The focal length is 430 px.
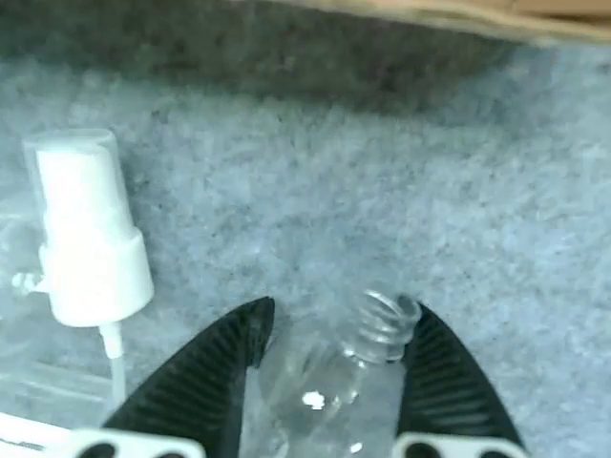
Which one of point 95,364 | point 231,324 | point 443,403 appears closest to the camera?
point 443,403

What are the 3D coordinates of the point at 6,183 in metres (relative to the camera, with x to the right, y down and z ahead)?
(-0.076, -0.011, 0.105)

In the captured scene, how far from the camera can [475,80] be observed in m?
0.09

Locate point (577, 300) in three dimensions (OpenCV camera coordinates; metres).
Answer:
(0.072, 0.020, 0.119)

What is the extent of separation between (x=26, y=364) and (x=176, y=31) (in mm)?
109

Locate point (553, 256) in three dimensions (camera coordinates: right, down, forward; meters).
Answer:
(0.062, 0.007, 0.113)

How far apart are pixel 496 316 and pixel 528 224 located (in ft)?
0.10

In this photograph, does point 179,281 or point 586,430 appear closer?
point 179,281

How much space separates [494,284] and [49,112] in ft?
0.39

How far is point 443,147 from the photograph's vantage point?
0.330 feet

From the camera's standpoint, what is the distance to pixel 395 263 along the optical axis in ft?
0.38

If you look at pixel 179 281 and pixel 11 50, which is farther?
pixel 179 281

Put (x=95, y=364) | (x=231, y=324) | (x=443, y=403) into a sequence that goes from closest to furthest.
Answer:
(x=443, y=403) → (x=231, y=324) → (x=95, y=364)

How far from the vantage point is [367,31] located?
0.295 ft

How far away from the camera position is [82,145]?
0.09m

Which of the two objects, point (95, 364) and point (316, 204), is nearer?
point (316, 204)

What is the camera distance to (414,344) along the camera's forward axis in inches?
4.04

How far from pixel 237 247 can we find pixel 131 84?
0.04 m

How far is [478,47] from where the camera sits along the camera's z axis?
0.299 feet

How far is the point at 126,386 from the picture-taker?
0.442 ft

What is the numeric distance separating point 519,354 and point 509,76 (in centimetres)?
8.1

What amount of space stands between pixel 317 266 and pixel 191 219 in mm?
35

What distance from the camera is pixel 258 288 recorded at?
0.389 ft
